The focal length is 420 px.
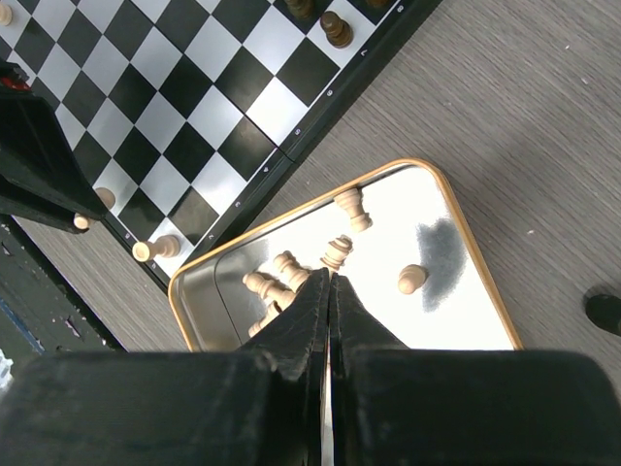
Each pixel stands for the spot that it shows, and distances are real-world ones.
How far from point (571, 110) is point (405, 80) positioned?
0.10 m

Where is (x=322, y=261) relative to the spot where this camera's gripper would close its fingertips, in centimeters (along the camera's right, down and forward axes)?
(0.2, 0.1, 12.3)

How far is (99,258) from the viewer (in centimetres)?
36.1

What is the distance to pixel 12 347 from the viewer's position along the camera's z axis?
400mm

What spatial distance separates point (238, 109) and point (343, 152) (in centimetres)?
7.7

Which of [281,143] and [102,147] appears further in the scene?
[102,147]

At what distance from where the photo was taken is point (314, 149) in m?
0.29

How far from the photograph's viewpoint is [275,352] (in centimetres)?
7.8

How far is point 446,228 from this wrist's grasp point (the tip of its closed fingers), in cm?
13.8

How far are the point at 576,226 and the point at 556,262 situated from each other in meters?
0.02

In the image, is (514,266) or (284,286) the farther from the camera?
(284,286)

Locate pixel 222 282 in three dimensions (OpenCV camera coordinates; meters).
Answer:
(-0.065, 0.037, 0.316)

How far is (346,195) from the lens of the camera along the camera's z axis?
0.26m

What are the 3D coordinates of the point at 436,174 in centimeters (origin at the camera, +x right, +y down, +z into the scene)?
(6.3, -2.9, 20.7)

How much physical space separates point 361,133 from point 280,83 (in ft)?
0.20

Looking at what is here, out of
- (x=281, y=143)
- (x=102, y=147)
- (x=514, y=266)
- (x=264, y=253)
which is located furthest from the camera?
(x=102, y=147)

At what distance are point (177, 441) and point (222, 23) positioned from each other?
0.30 m

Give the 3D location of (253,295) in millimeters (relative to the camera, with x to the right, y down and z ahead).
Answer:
(-41, 46, 309)

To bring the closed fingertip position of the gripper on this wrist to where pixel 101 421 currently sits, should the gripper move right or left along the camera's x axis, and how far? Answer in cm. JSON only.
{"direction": "left", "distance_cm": 2.2}

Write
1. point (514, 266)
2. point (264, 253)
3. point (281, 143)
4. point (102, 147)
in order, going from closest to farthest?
point (514, 266) → point (281, 143) → point (264, 253) → point (102, 147)

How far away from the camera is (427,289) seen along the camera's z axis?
26.9 cm

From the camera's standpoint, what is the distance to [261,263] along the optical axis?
304 millimetres

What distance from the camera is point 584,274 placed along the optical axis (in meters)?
0.24

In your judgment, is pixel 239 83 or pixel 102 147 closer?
pixel 239 83

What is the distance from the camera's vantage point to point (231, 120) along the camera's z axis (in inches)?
11.34

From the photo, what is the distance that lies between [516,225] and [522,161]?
0.04 meters

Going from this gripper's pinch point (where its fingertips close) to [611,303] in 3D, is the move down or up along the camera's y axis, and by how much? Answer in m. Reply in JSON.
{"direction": "down", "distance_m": 0.022}
